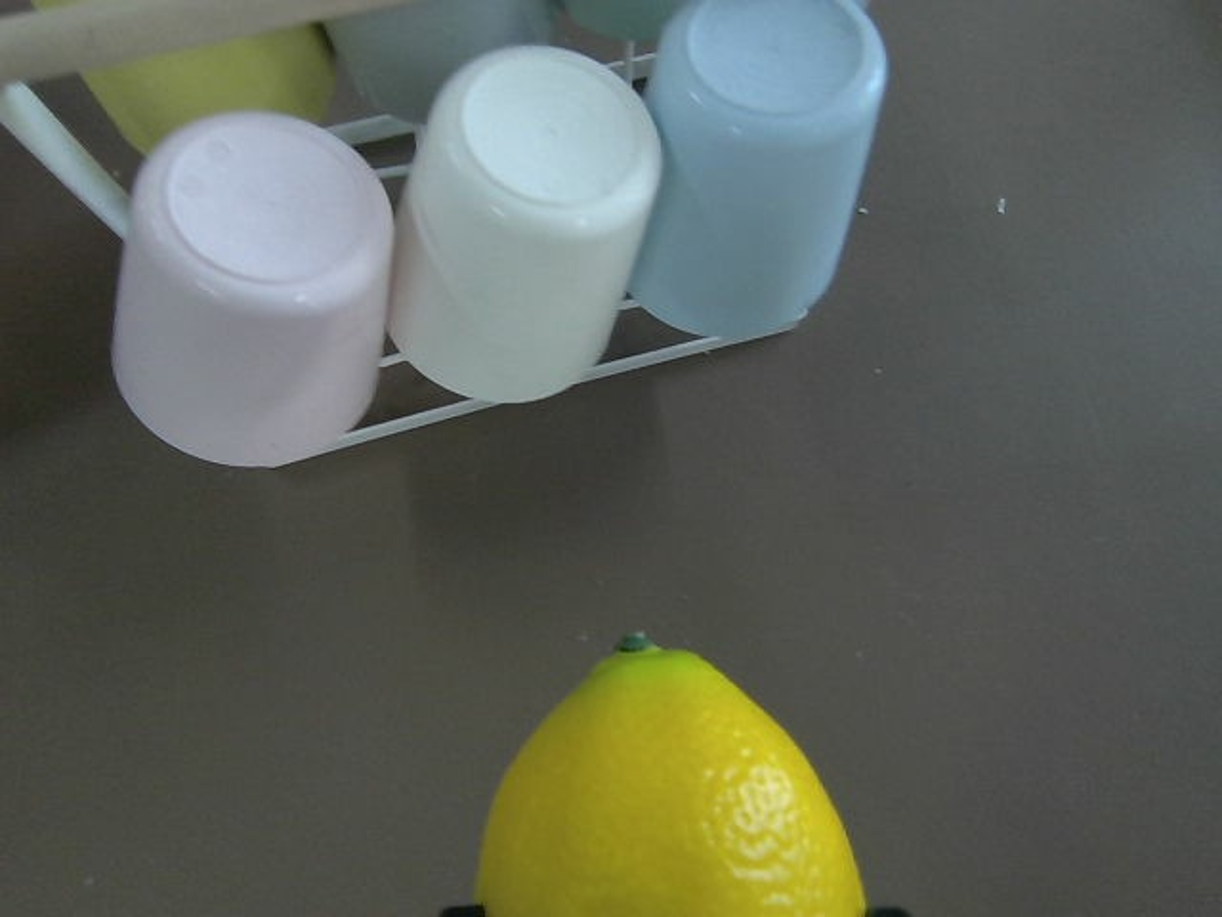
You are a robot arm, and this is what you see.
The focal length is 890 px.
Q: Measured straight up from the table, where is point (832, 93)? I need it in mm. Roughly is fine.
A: Approx. 163 millimeters.
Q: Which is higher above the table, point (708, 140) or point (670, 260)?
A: Point (708, 140).
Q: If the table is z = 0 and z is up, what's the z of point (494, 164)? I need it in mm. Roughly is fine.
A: Approx. 166 millimeters.
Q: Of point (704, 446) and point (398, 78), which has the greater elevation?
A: Point (398, 78).
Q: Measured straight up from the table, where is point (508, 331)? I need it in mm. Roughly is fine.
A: Approx. 123 millimeters.
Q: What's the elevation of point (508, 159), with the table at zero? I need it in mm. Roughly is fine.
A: Approx. 165 millimeters.
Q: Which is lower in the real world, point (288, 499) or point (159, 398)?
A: Point (288, 499).
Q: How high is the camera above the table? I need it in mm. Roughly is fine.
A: Approx. 358 millimeters.
